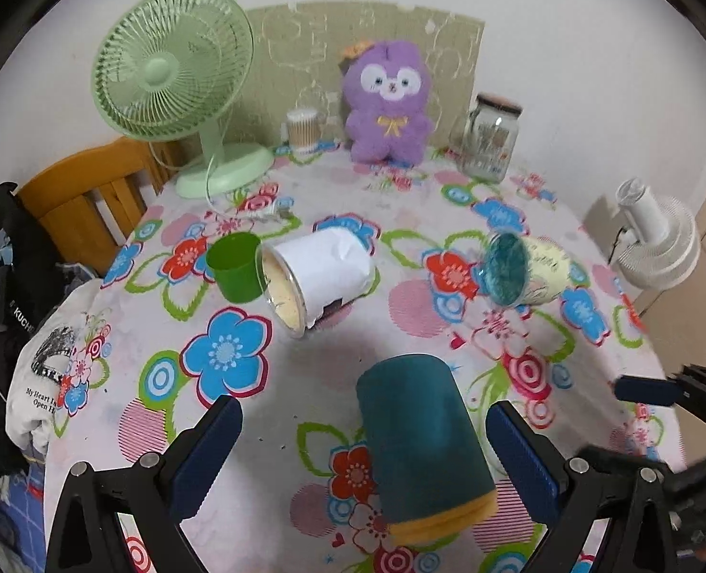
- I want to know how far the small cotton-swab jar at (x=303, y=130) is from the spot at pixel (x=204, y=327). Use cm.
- 36.0 centimetres
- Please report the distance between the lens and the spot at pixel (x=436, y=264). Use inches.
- 11.4 inches
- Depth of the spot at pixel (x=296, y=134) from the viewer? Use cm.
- 44.4 centimetres
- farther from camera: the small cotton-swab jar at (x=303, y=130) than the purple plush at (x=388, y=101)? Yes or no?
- Yes
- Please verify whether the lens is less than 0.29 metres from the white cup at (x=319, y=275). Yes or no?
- Yes
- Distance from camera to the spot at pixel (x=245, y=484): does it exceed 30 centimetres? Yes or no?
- No
